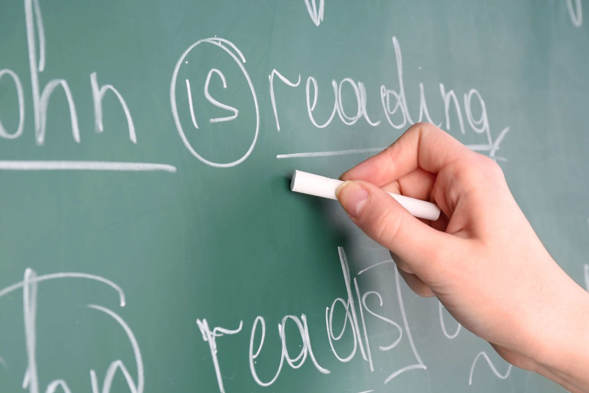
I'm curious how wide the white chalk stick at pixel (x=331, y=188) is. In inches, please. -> Approx. 0.4 inches.
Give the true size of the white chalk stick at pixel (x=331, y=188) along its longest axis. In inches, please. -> Approx. 3.1 inches.
